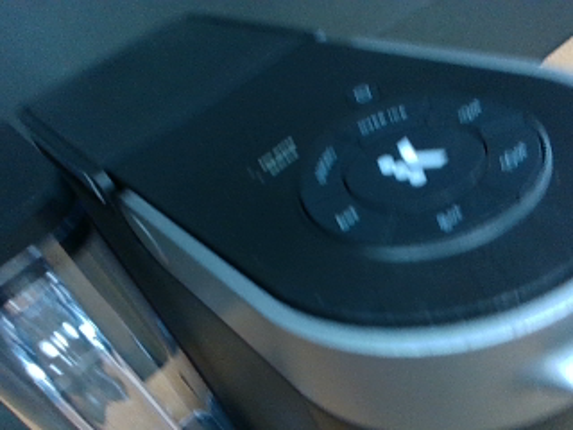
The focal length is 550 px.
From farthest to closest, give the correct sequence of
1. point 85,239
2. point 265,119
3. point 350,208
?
1. point 85,239
2. point 265,119
3. point 350,208

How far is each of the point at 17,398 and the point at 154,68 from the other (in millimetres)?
163

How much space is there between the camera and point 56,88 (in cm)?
30.0

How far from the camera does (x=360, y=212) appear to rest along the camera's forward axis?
0.14 meters

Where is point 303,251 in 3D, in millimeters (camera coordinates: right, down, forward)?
(2, 10, 141)

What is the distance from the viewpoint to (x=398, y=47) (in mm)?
213

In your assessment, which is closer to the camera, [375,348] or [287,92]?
[375,348]

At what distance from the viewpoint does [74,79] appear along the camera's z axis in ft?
0.99

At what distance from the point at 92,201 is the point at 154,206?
61 millimetres

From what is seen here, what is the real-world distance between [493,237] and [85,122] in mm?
196

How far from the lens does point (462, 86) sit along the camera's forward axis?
17.4 centimetres

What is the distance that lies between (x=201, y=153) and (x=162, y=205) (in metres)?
0.03

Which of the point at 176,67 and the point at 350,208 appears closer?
the point at 350,208

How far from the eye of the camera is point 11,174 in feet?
0.76

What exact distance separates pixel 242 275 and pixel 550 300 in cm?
7.3

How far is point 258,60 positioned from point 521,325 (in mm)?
176

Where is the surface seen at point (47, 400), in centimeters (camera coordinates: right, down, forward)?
(-8.9, 6.7, 19.9)

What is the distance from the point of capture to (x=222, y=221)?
16.2cm

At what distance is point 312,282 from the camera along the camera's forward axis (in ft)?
0.43

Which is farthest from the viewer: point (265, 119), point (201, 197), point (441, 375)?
point (265, 119)

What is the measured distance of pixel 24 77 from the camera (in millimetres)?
385

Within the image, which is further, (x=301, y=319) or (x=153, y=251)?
(x=153, y=251)

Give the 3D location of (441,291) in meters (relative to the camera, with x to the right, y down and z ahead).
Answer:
(0.031, 0.016, 0.118)
